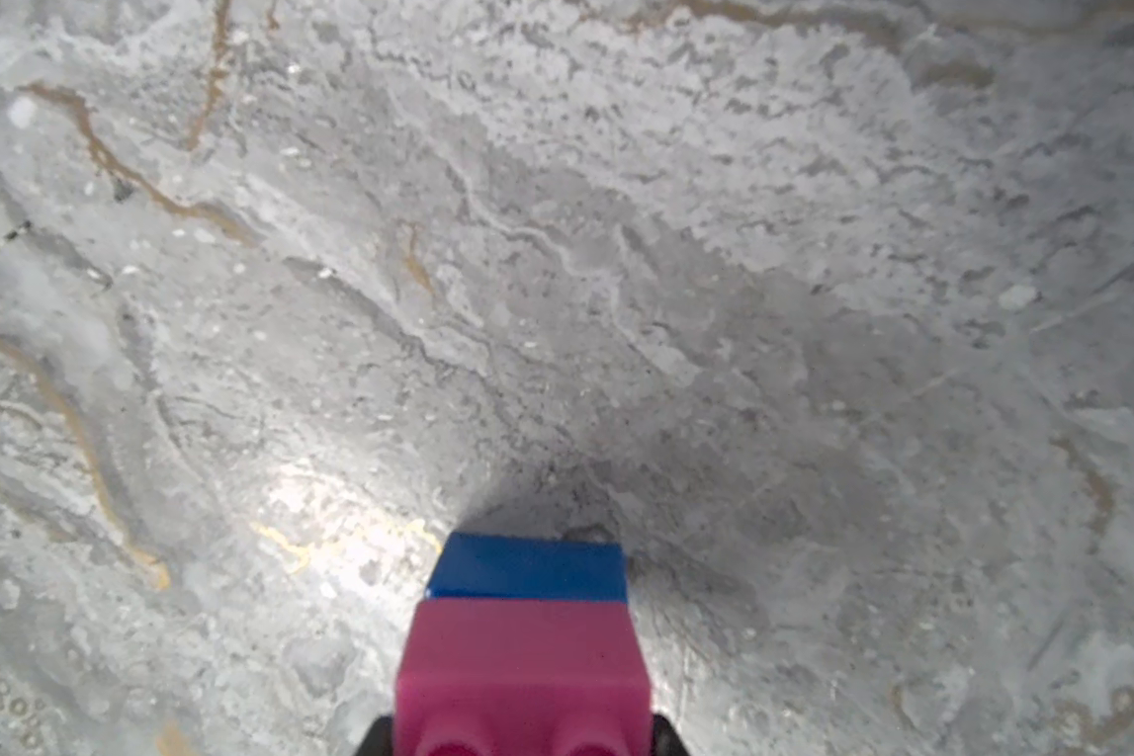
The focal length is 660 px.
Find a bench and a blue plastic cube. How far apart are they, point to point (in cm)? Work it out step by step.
Bench: at (17, 312), depth: about 11.6 cm
Blue plastic cube: at (526, 566), depth: about 10.5 cm
Difference in the image plane: about 9.7 cm
Depth difference = 11.6 - 10.5 = 1.1 cm
Total distance = sqrt(difference in the image plane^2 + depth difference^2) = sqrt(9.7^2 + 1.1^2) = 9.8 cm
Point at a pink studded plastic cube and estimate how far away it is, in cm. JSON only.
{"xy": [521, 722], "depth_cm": 7.8}
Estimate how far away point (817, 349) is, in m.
0.105
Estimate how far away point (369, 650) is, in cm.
12.2
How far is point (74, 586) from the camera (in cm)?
12.5
